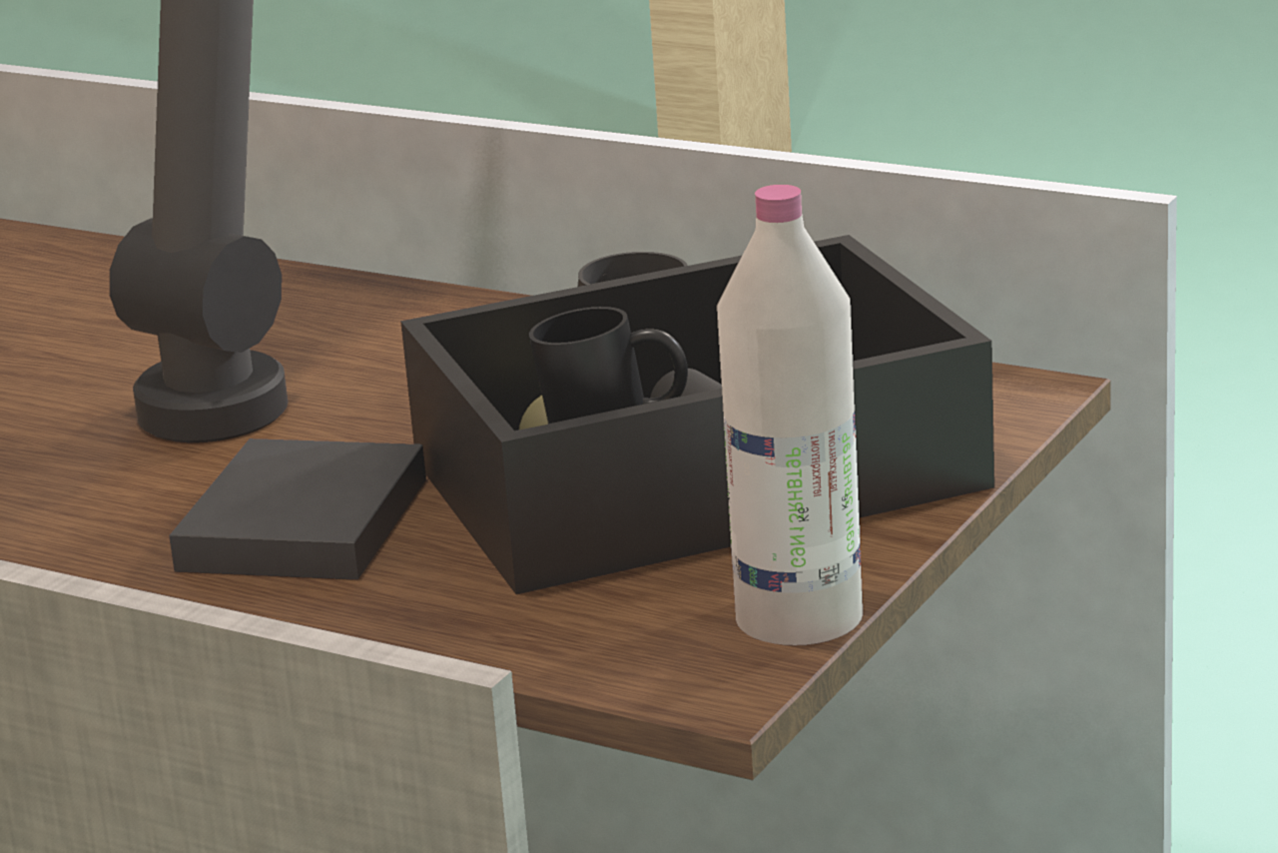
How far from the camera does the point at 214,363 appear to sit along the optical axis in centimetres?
237.3

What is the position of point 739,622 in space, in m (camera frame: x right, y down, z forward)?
(0.069, 0.136, 2.017)

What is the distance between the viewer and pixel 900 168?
99.60 inches

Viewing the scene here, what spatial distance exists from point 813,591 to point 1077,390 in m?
0.47

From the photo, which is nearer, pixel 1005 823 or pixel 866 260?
pixel 866 260

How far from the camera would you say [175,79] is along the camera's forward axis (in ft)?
7.60

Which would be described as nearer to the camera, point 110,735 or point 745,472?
point 110,735

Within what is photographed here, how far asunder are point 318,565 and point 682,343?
1.256ft

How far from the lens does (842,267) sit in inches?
93.11

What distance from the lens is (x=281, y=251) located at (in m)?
2.90

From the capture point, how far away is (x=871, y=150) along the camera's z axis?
508.5 cm

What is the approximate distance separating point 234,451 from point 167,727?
0.68 metres

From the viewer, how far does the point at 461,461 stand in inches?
85.19

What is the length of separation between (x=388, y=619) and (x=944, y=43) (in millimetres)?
3765

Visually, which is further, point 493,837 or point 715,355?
point 715,355

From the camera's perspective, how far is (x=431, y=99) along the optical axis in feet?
18.15

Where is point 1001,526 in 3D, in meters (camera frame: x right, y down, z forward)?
(0.324, 0.090, 2.606)
